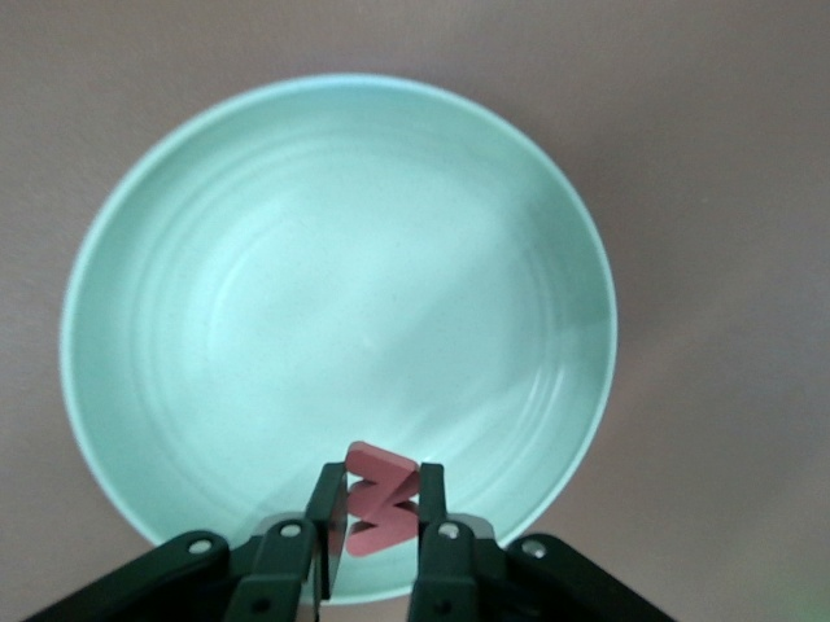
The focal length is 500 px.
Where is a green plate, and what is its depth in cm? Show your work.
Pixel: (344, 259)
Edge pixels: (63, 311), (613, 306)
Size in the image = √((613 - 63)² + (311 - 306)²) = 550 px
Physical size ≈ 18.9 cm
Depth = focal length · physical size / size in the image = 500 · 18.9 / 550 = 17.2 cm
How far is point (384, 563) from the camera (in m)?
0.213
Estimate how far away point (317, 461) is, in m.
0.204
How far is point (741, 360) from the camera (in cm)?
24.3
